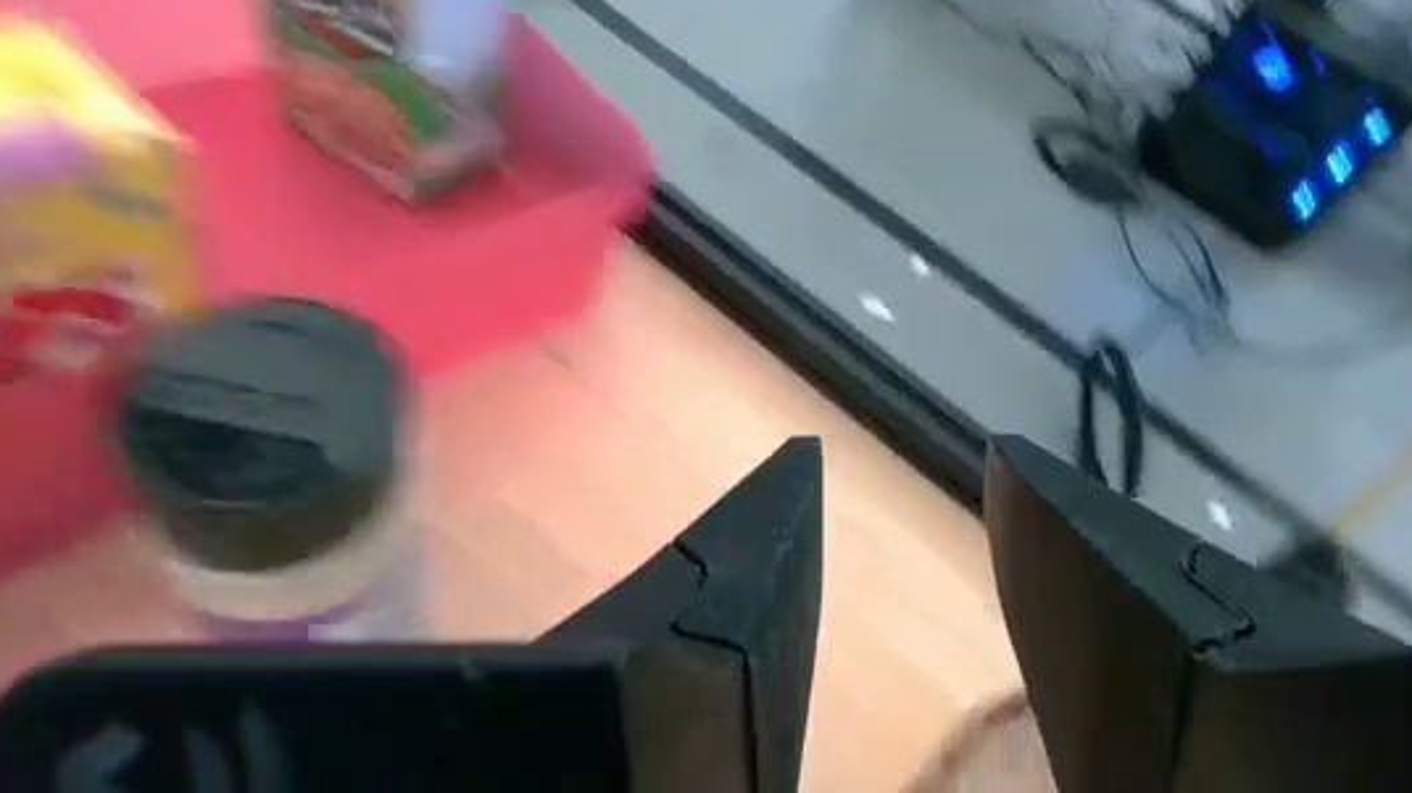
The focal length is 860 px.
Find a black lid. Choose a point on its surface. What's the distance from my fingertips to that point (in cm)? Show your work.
Where the fingertips would meet: pixel (900, 468), depth ~ 10.9 cm
Black lid: pixel (262, 414), depth ~ 14.0 cm
Forward = object depth - fingertip depth = 14.0 - 10.9 = 3.1 cm
Right of the fingertips ~ -10.2 cm
Down from the fingertips ~ -0.3 cm
Straight-line distance = sqrt(forward**2 + right**2 + down**2) = sqrt(3.1**2 + (-10.2)**2 + (-0.3)**2) = 10.7 cm
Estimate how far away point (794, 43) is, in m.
2.153
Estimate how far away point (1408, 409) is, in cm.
194.1
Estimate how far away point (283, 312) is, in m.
0.153
